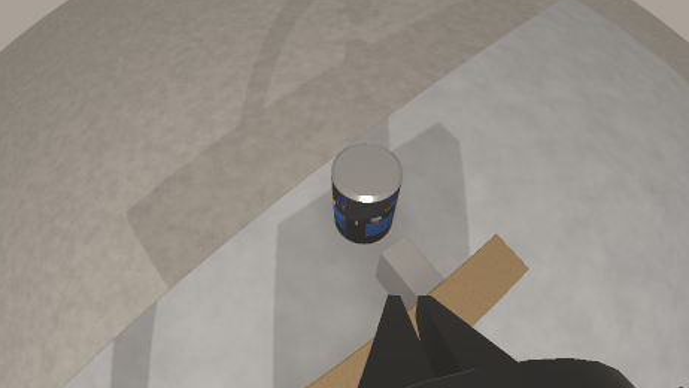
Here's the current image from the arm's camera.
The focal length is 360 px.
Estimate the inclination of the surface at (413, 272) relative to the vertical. ~90 degrees.
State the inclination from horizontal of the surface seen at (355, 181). ~0 degrees.
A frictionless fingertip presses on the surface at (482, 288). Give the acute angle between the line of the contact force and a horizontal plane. ~90 degrees.
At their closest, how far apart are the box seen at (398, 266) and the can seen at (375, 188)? ~0.034m.
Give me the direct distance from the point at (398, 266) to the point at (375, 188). ~0.080m.
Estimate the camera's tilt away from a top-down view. ~32 degrees.
